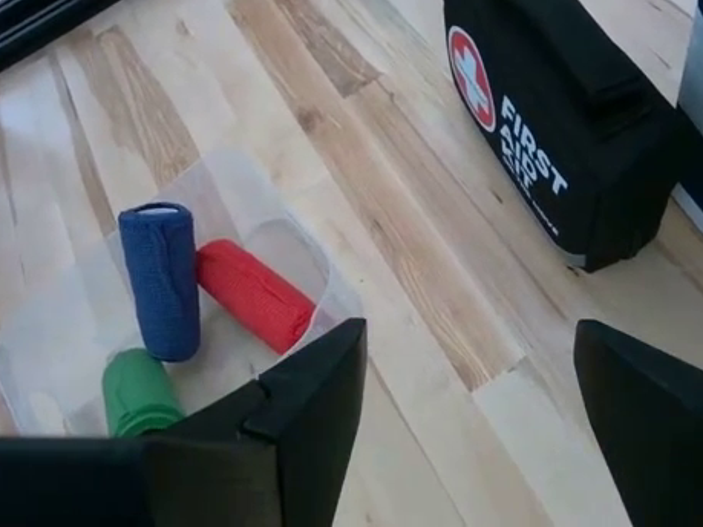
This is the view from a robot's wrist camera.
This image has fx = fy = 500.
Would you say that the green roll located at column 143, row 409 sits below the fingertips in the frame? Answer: yes
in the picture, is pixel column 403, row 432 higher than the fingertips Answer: no
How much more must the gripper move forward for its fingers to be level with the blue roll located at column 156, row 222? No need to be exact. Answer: approximately 190mm
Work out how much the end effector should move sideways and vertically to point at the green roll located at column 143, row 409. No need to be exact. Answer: 162mm to the left, then 115mm down
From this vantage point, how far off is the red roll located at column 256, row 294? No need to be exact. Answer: approximately 323mm
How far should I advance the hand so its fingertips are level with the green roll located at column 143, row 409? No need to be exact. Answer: approximately 121mm
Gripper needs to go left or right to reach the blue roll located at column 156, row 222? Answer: left
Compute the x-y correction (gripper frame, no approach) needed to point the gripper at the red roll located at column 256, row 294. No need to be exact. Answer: 121mm to the left, then 83mm down
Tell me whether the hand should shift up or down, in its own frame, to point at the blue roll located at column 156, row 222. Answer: down
